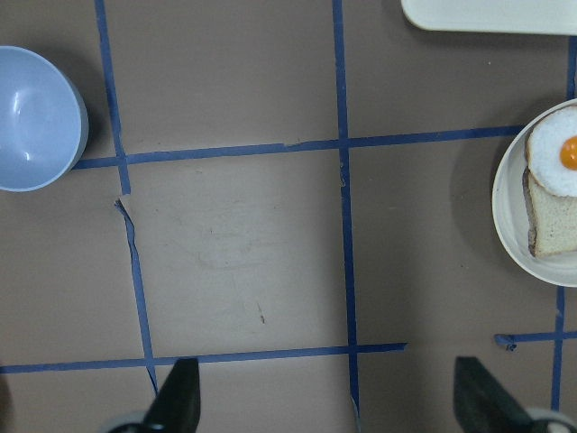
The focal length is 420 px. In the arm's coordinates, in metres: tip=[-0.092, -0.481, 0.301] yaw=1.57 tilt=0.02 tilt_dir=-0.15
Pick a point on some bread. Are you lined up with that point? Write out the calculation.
Bread: at (552, 212)
Spot straight below the gripper: (304, 231)
Gap right in the picture ~ 0.260 m
Gap up in the picture ~ 0.020 m
Picture right, in the arm's axes = (cos(yaw), sin(yaw)) = (cos(1.57), sin(1.57)) = (0.001, 1.000)
Picture up, in the arm's axes = (-sin(yaw), cos(yaw)) = (-1.000, 0.001)
Move = gap right * picture right + gap up * picture up = 0.260 * (0.001, 1.000) + 0.020 * (-1.000, 0.001) = (-0.020, 0.260) m
Target = tip + move = (-0.092, -0.481) + (-0.020, 0.260) = (-0.112, -0.221) m
Distance to move = sqrt((-0.020)**2 + 0.260**2) = 0.261 m
Lined up (within 0.02 m)? 0.261 >= 0.02, so no
